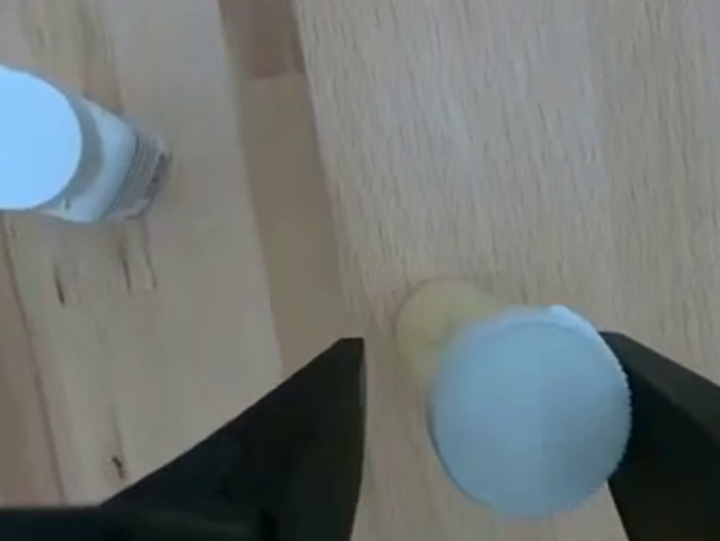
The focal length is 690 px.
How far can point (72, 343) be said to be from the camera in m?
0.287

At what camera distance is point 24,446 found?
0.290 meters

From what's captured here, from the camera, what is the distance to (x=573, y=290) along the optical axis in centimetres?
14.7

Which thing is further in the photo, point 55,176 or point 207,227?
point 207,227

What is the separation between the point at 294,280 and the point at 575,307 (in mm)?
161

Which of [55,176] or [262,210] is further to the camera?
[262,210]

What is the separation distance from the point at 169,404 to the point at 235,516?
0.248m

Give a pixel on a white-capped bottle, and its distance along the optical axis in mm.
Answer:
(526, 408), 83 mm

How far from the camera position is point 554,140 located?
0.143 meters

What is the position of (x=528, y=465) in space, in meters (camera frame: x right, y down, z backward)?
(0.021, 0.024, -0.083)

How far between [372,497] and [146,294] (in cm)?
16.9

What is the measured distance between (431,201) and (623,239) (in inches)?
1.71

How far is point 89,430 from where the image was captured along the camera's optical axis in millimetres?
291

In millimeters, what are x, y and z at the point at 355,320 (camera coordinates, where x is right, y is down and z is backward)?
(0, 10, -145)

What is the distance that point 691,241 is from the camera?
147 mm

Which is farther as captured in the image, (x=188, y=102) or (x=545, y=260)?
(x=188, y=102)

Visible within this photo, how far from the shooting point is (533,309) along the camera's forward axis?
85 mm

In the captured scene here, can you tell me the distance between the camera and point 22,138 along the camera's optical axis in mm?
198
